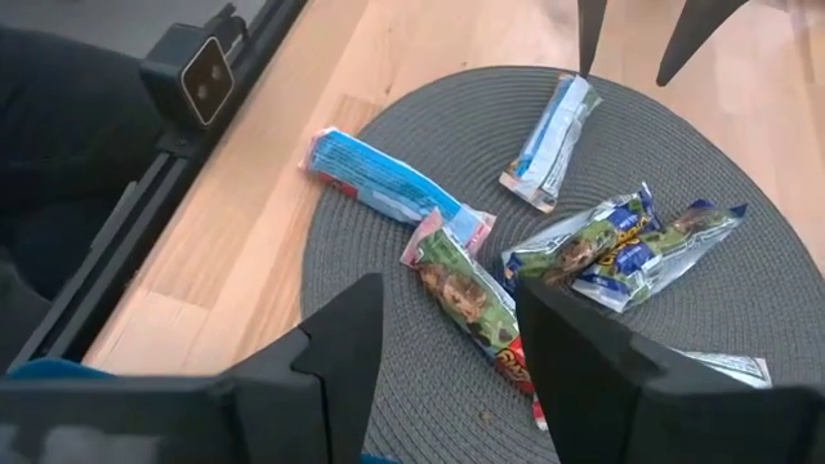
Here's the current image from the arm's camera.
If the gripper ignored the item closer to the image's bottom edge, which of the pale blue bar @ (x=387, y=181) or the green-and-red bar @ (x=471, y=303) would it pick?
the pale blue bar
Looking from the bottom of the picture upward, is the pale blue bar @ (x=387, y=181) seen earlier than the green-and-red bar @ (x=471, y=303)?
no
